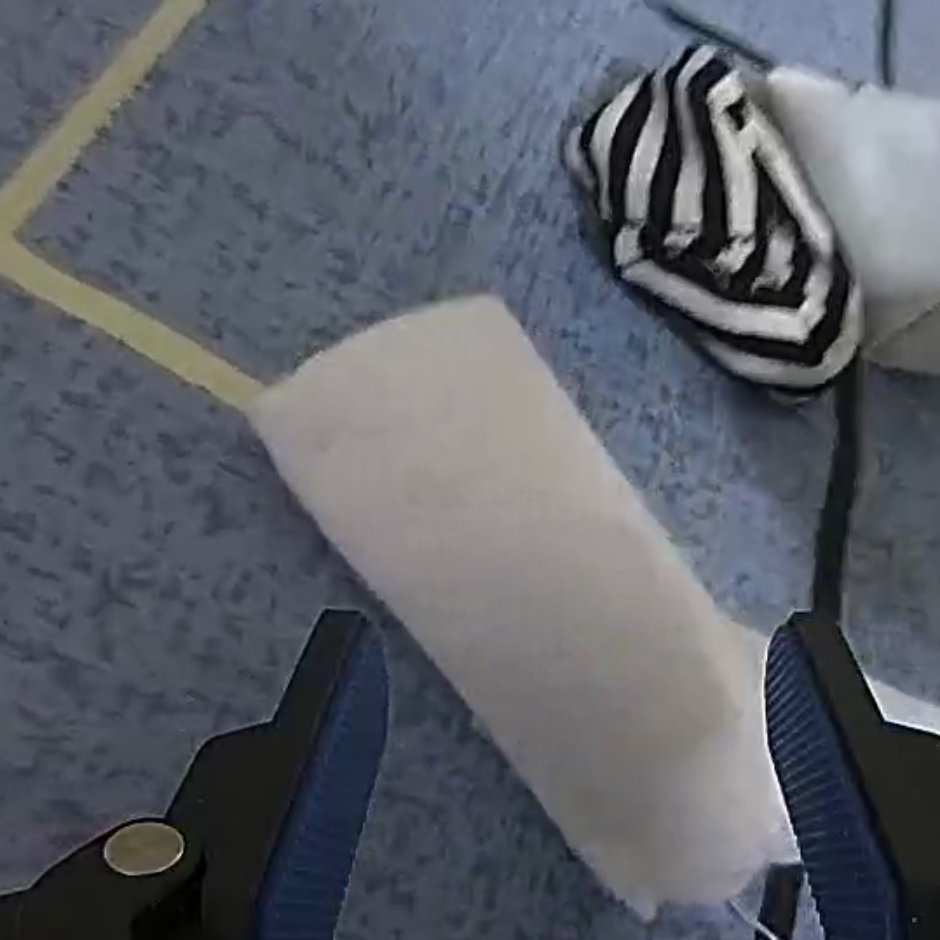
What is the distance between the camera and the black-and-white striped roll at <714, 225>, in cm? 20.0
What is the true length of the black-and-white striped roll at <714, 225>, not its size in pixels, in cm? 7.3
